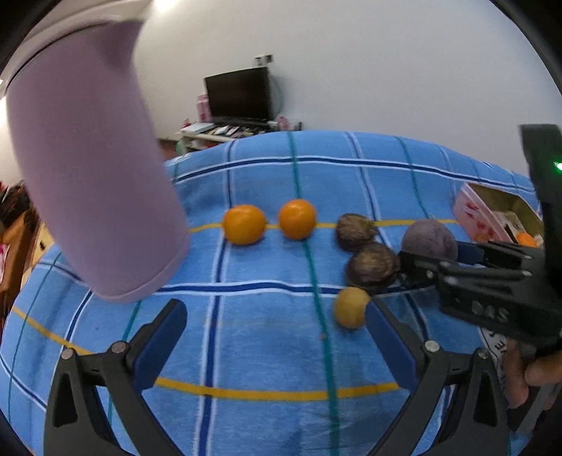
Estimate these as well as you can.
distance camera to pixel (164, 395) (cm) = 9.8
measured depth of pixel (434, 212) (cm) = 21.3
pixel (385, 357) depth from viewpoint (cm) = 7.7
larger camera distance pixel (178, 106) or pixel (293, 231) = pixel (178, 106)
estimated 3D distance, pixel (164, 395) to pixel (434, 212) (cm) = 32.5
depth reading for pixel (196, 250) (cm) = 19.8
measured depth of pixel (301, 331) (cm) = 13.3
